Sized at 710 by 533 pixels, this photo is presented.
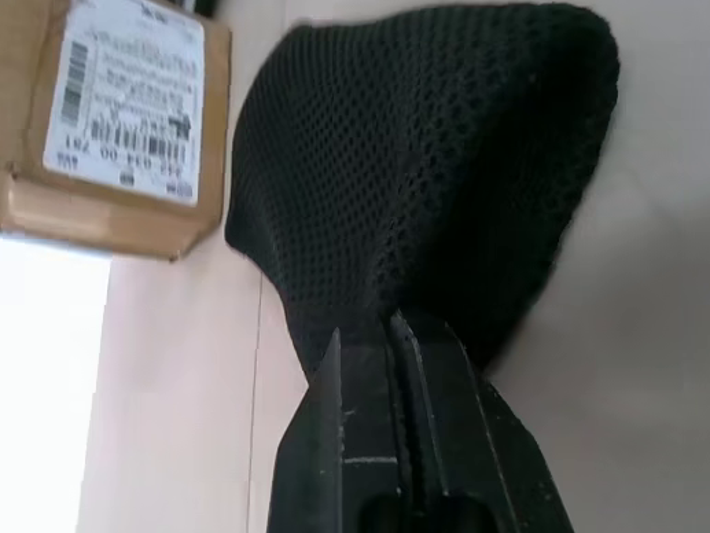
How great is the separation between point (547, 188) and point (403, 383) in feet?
0.17

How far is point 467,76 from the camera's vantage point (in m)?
0.10

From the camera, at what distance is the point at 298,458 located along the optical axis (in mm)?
61

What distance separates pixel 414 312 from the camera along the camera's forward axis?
8.4cm

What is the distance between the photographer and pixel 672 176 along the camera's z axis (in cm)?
9.4

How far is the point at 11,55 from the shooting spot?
0.24 metres

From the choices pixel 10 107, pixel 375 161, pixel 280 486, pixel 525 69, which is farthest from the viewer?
pixel 10 107

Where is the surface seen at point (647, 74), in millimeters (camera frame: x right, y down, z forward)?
(52, -34, 99)

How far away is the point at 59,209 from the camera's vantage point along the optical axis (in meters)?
0.26

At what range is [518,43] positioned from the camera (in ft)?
0.31

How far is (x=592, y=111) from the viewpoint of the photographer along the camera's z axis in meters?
0.10

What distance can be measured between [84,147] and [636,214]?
233 millimetres

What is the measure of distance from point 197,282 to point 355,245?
20.5 cm

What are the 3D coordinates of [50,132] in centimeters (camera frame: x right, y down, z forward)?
(-13.7, -6.0, 23.8)

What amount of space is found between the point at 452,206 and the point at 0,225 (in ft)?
0.91

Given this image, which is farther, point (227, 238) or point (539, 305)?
point (227, 238)

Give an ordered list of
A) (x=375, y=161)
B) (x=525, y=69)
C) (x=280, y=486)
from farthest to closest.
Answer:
(x=375, y=161) > (x=525, y=69) > (x=280, y=486)

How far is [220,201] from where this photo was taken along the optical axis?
0.28m

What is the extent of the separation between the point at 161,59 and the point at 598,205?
0.25 meters

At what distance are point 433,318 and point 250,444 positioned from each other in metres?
0.16

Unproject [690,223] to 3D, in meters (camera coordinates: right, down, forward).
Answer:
(0.055, -0.007, 0.091)

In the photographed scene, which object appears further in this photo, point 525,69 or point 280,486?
point 525,69

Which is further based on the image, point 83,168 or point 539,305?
point 83,168
